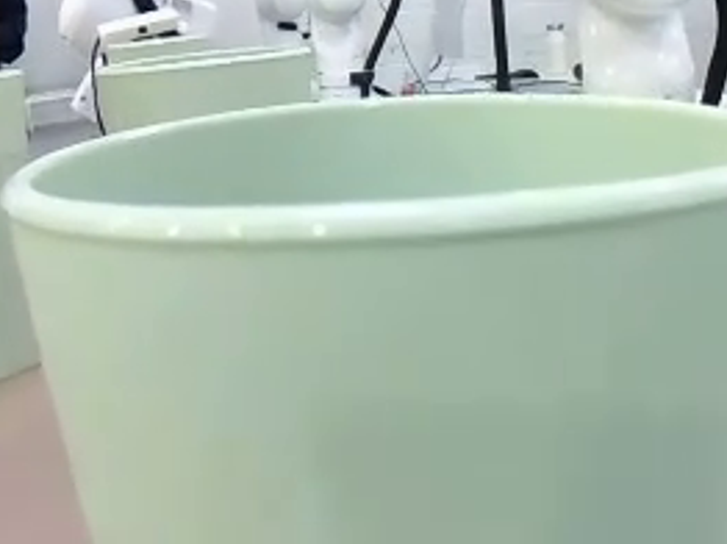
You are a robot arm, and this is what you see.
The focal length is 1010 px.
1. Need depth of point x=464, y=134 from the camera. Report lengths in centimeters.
13.2 centimetres.
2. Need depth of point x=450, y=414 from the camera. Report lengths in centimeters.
6.4 centimetres.
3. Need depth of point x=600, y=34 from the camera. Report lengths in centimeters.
92.1 centimetres.
